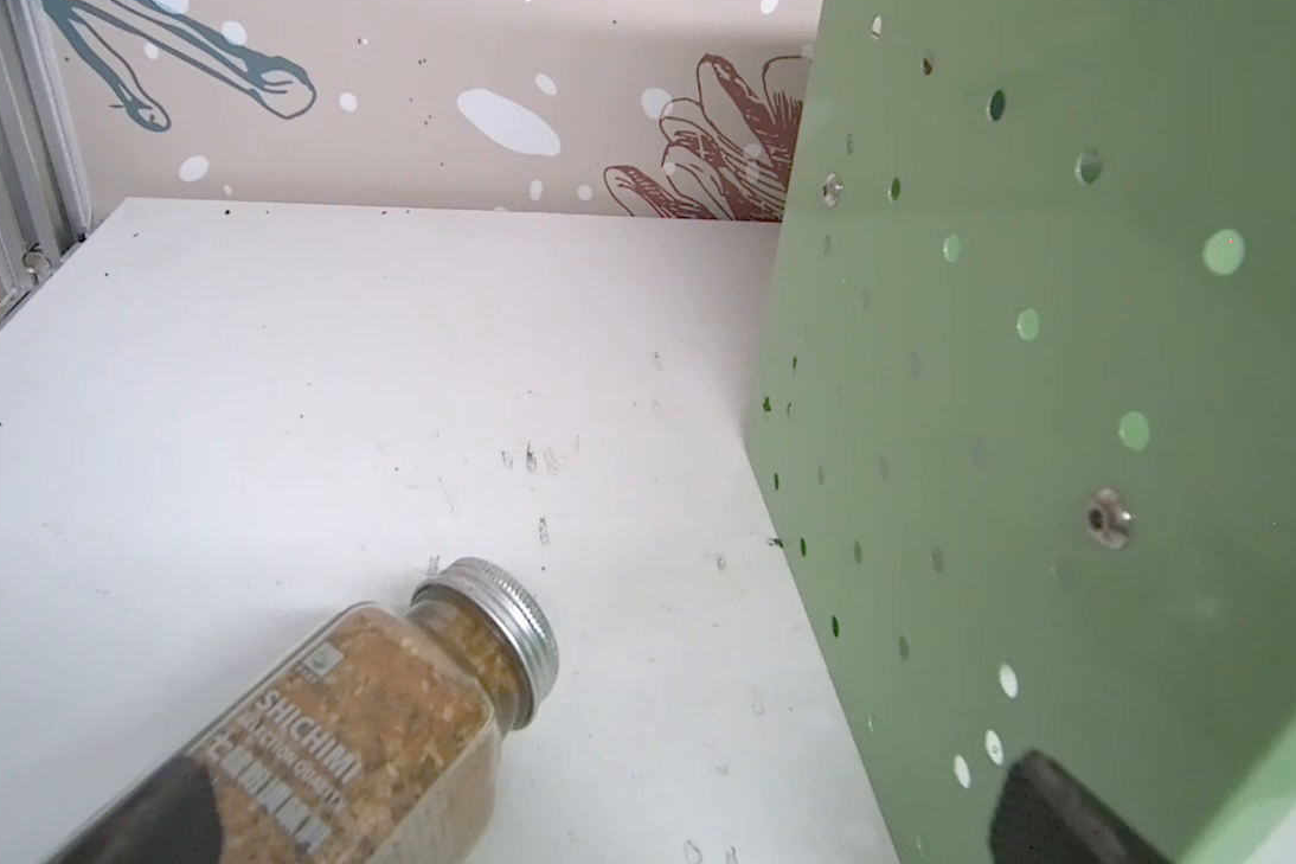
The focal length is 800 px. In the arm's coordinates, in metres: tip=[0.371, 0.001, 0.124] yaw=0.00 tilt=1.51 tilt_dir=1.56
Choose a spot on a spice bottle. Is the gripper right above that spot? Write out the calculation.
Spice bottle: at (351, 759)
Where the gripper would land: below the image
Error right in the image ~ -0.046 m
Error up in the image ~ 0.045 m
Image right, in the arm's axes = (cos(yaw), sin(yaw)) = (cos(0.00), sin(0.00)) = (1.000, 0.000)
Image up, in the arm's axes = (-sin(yaw), cos(yaw)) = (0.000, 1.000)
Move = error right * image right + error up * image up = -0.046 * (1.000, 0.000) + 0.045 * (0.000, 1.000) = (-0.046, 0.045) m
New position = tip + move = (0.371, 0.001) + (-0.046, 0.045) = (0.325, 0.046) m
Length of the move = sqrt((-0.046)**2 + 0.045**2) = 0.064 m
Lined up (within 0.02 m)? 0.064 >= 0.02, so no
